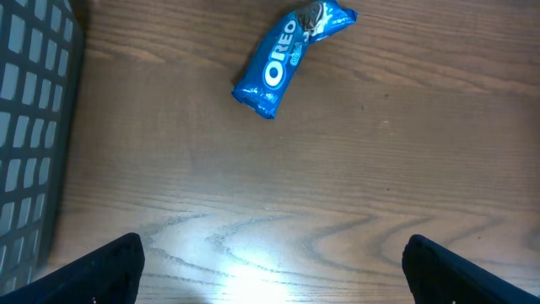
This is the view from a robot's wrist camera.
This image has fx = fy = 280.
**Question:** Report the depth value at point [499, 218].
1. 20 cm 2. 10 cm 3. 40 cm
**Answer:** 3.

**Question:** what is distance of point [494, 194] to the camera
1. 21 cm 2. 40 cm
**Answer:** 2.

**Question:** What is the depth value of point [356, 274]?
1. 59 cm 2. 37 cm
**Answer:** 2.

